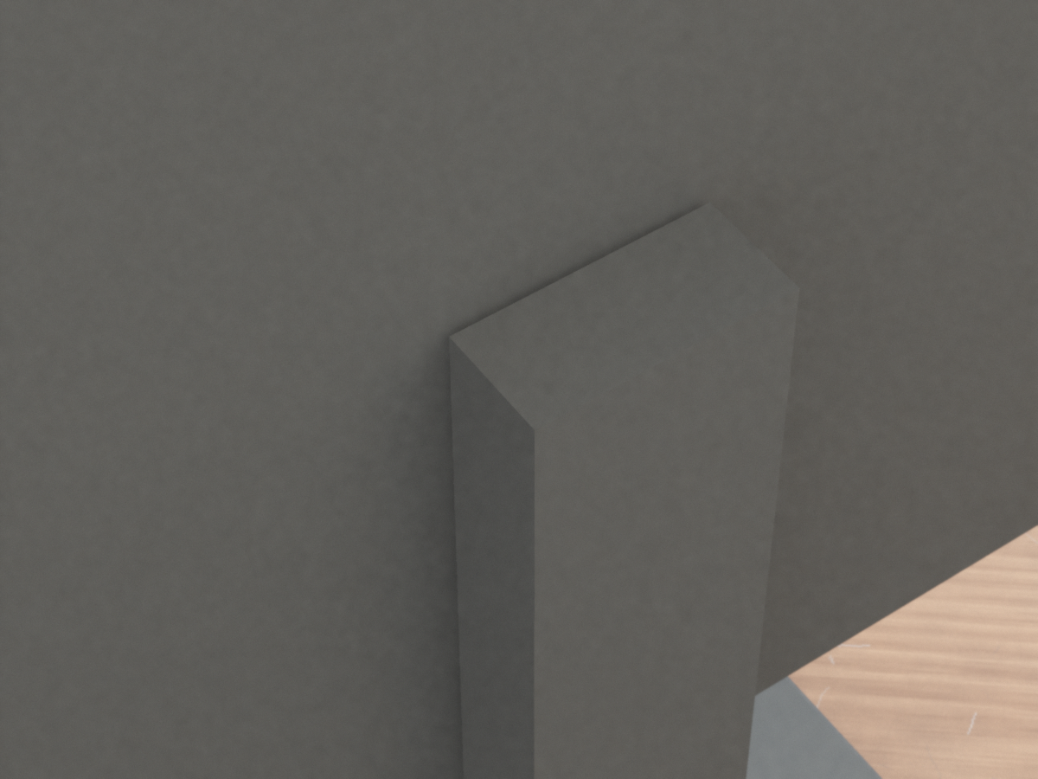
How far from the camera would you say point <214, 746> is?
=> In this image, the depth of point <214, 746> is roughly 503 mm.
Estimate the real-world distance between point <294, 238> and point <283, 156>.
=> Taking depth into account, point <294, 238> and point <283, 156> are 18 mm apart.
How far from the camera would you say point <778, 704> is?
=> From the lens, point <778, 704> is about 737 mm away.
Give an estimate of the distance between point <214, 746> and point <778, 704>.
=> The vector from point <214, 746> to point <778, 704> has a length of 266 mm.
